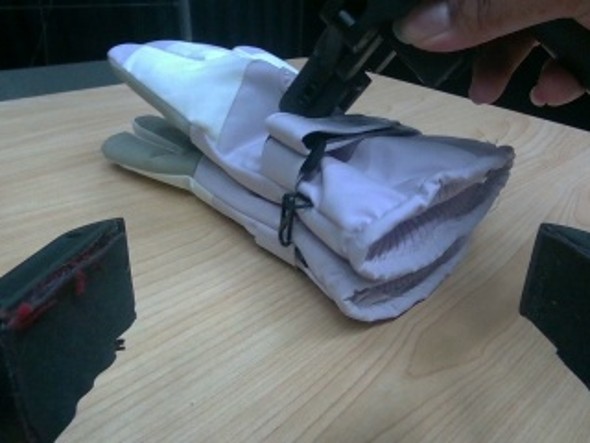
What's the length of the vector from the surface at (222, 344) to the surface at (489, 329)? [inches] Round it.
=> about 5 in
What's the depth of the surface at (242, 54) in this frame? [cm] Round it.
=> about 23 cm
